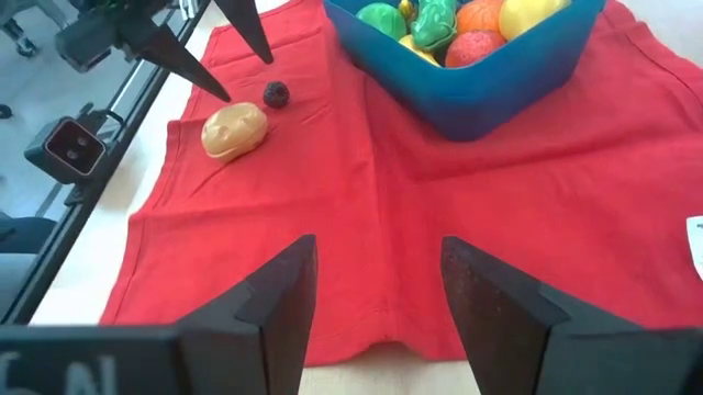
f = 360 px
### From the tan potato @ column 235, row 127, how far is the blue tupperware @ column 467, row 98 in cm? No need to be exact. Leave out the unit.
18

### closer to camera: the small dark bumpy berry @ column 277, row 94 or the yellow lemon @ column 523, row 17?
yellow lemon

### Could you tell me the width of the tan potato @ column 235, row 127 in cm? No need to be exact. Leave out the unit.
6

